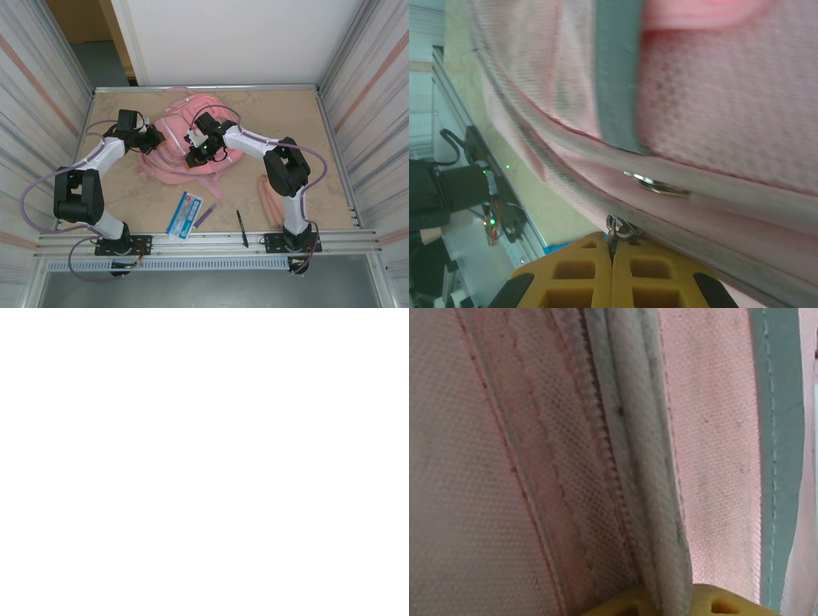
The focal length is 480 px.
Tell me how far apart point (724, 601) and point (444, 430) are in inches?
2.10

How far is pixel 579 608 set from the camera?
84 mm

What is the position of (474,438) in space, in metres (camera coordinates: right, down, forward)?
(-0.020, -0.003, 0.070)

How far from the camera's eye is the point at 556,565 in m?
0.081

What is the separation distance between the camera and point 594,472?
7.6 centimetres

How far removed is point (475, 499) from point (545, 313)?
0.094 feet

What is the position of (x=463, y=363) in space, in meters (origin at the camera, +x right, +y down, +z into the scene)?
(-0.020, -0.013, 0.067)

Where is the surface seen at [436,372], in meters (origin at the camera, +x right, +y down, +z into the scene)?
(-0.023, -0.012, 0.066)

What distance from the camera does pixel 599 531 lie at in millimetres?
81

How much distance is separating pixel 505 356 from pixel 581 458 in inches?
0.75

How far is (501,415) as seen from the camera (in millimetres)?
71

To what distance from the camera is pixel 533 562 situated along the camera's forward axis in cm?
7.9

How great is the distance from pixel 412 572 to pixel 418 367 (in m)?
0.028

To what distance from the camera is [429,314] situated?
0.064 meters

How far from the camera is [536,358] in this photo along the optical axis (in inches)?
2.73

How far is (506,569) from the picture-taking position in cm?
7.7

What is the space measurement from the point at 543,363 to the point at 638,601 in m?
0.044
